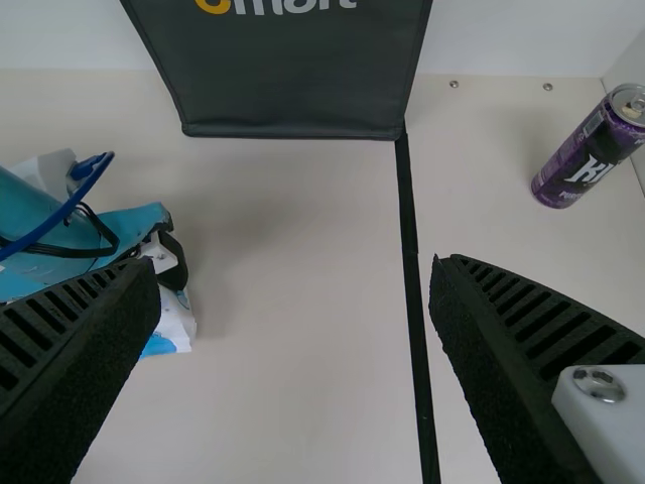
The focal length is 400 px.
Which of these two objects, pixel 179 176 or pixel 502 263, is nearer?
pixel 502 263

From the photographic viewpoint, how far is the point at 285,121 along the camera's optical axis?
52.2 centimetres

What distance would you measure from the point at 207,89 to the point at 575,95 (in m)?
0.526

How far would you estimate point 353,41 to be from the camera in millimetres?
409

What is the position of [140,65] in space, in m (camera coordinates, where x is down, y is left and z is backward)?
(-0.263, 0.272, -0.584)

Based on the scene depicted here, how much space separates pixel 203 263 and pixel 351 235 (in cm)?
17.8

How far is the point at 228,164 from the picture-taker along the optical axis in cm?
51.9

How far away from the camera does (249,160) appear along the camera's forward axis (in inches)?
20.58

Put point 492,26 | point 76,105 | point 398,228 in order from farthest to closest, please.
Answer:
point 76,105 > point 492,26 > point 398,228

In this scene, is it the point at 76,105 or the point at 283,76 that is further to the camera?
the point at 76,105

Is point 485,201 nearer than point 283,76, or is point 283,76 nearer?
point 283,76

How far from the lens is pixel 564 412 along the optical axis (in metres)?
0.061

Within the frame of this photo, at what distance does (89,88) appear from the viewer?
1.880ft

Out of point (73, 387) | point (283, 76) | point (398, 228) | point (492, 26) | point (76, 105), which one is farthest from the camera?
point (76, 105)

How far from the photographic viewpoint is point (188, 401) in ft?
1.307

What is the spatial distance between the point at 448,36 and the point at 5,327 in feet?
1.965

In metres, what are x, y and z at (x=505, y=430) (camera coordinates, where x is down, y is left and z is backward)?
(0.034, -0.033, -0.071)

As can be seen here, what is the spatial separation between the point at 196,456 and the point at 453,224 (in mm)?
379

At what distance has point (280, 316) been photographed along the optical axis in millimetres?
437

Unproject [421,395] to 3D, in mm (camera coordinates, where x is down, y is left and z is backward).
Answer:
(158, -101, -403)

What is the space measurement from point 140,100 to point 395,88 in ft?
1.188

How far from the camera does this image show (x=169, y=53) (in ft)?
1.402

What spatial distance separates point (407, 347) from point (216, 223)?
26.6 cm
